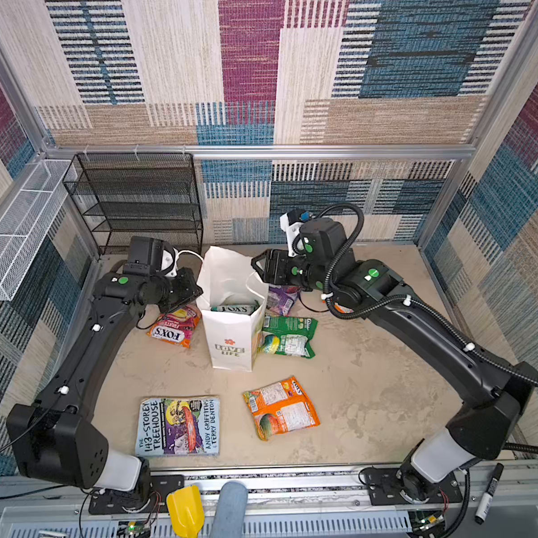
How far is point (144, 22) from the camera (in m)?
0.737
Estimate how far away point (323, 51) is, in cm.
79.6
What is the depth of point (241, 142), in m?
0.979
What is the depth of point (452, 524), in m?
0.712
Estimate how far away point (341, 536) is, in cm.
70.7
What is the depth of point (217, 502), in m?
0.717
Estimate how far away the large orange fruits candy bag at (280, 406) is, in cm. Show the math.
Opposite edges: (272, 381), (289, 432)
Real size: about 13.0 cm
Size in pixels = sqrt((289 - 272)^2 + (432 - 381)^2) = 54 px
Focal length: about 340 px
Depth = focal length * real size / size in pixels = 340 * 13.0 / 54 = 81.9 cm
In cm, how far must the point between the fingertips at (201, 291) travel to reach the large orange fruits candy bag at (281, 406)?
34.8
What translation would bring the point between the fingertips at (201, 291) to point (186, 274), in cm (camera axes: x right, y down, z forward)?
-1.6, -3.8, -10.1
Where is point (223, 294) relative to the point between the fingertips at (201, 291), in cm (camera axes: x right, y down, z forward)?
3.9, 1.8, 21.3
